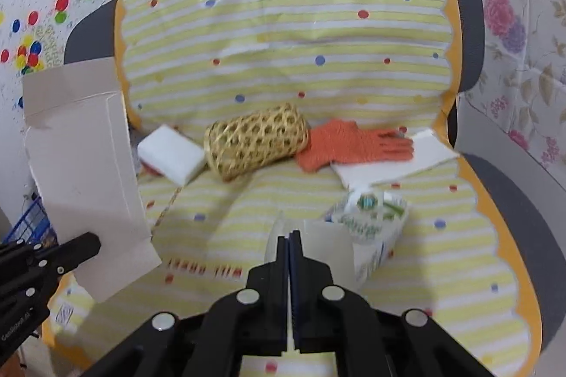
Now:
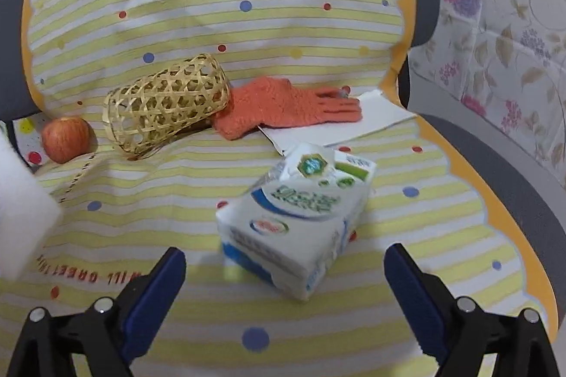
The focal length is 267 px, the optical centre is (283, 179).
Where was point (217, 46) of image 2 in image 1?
[298, 93]
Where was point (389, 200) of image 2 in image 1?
[422, 229]
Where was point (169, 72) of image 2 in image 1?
[261, 118]
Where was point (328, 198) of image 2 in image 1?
[374, 228]
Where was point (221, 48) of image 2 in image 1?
[300, 94]
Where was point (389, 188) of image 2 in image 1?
[424, 220]
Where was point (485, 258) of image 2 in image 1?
[486, 281]
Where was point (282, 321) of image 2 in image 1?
hidden
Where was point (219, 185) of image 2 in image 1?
[299, 209]
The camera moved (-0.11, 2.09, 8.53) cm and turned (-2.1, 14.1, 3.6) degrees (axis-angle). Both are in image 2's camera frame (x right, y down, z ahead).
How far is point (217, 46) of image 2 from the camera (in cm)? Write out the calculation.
In image 1: (298, 93)
Lens distortion: too large to triangulate
Estimated depth ≈ 29.2 cm
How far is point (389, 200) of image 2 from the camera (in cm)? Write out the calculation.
In image 1: (422, 229)
Lens distortion: too large to triangulate
Estimated depth ≈ 21.3 cm
